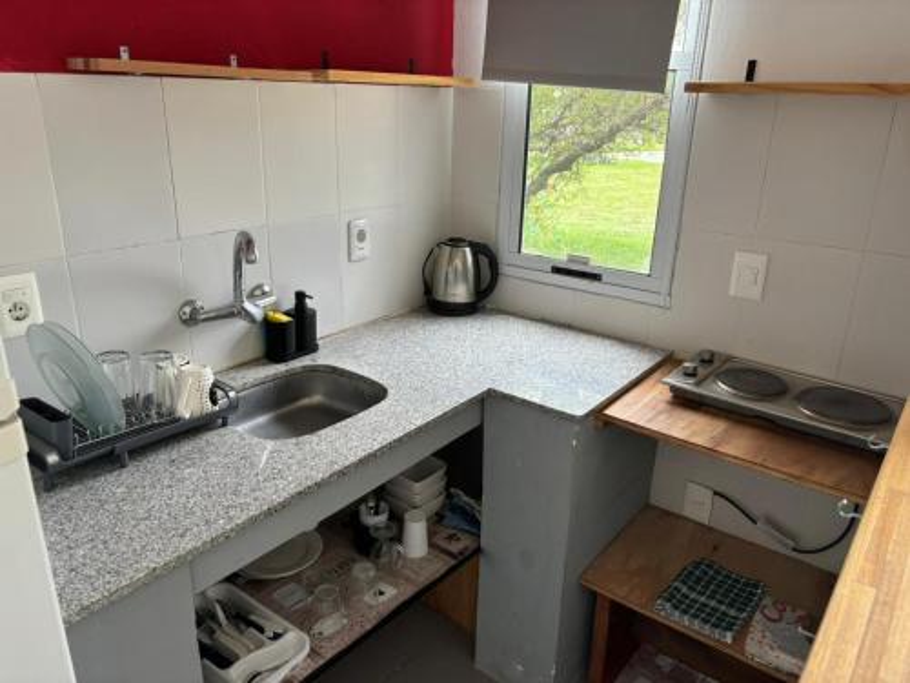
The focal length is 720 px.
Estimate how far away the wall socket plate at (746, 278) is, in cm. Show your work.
Edge pixels: (751, 252), (744, 299)
Actual span ~ 12.0 cm
Span in pixels = sqrt((751 - 744)**2 + (299 - 252)**2) = 48 px
Distance = focal length * actual span / span in pixels = 720 * 12.0 / 48 = 180.0 cm
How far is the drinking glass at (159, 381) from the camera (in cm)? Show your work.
Edge pixels: (157, 350), (156, 420)
Actual span ~ 14.5 cm
Span in pixels = sqrt((157 - 156)**2 + (420 - 350)**2) = 70 px
Distance = focal length * actual span / span in pixels = 720 * 14.5 / 70 = 149.1 cm
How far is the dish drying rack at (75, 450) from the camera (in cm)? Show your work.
Edge pixels: (23, 426), (238, 405)
Actual span ~ 38.5 cm
Span in pixels = sqrt((238 - 23)**2 + (426 - 405)**2) = 216 px
Distance = focal length * actual span / span in pixels = 720 * 38.5 / 216 = 128.3 cm
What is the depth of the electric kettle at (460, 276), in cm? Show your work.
Edge pixels: (460, 237), (460, 314)
Actual span ~ 24.1 cm
Span in pixels = 314 - 237 = 77 px
Distance = focal length * actual span / span in pixels = 720 * 24.1 / 77 = 225.4 cm
